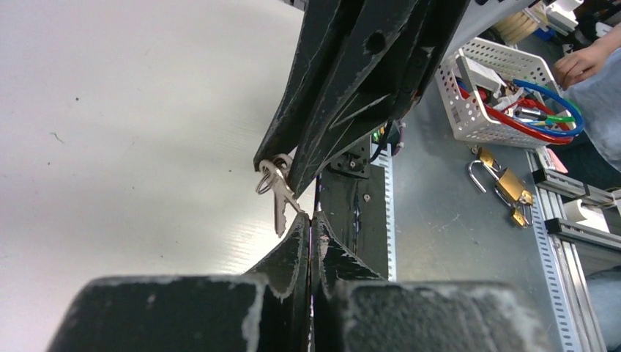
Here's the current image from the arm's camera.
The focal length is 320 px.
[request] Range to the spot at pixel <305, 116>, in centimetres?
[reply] ~15.3 centimeters
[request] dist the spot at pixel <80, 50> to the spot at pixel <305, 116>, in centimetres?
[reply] ~39.0 centimeters
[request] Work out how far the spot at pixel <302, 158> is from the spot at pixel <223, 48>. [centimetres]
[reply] ~40.2 centimeters
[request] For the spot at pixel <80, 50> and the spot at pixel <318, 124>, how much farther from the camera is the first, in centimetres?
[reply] ~24.3 centimeters
